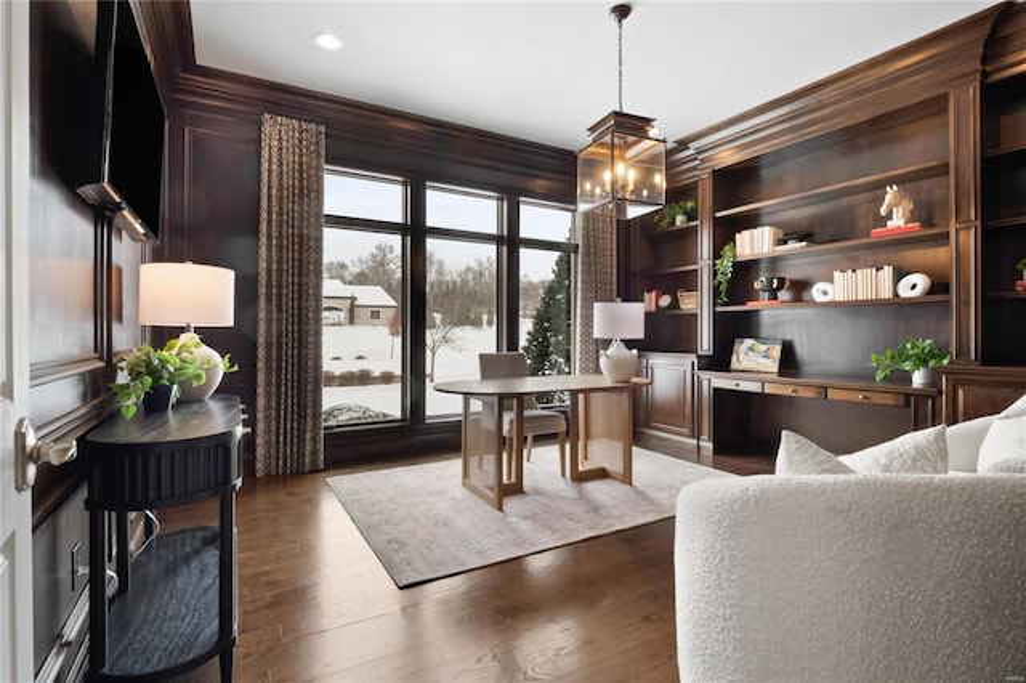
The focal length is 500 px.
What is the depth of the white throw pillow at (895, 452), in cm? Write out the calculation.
Edges: (840, 457), (947, 448)
Actual size ≈ 25.4 cm
Size in the image = sqrt((947 - 840)^2 + (457 - 448)^2) = 107 px
Depth = focal length * actual size / size in the image = 500 * 25.4 / 107 = 118.7 cm
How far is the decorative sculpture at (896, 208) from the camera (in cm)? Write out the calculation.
Edges: (896, 184), (896, 227)
Actual size ≈ 31.4 cm
Size in the image = 227 - 184 = 43 px
Depth = focal length * actual size / size in the image = 500 * 31.4 / 43 = 365.1 cm
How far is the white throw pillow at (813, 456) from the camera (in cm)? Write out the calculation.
Edges: (774, 470), (853, 470)
Actual size ≈ 17.7 cm
Size in the image = 853 - 774 = 79 px
Depth = focal length * actual size / size in the image = 500 * 17.7 / 79 = 112.0 cm
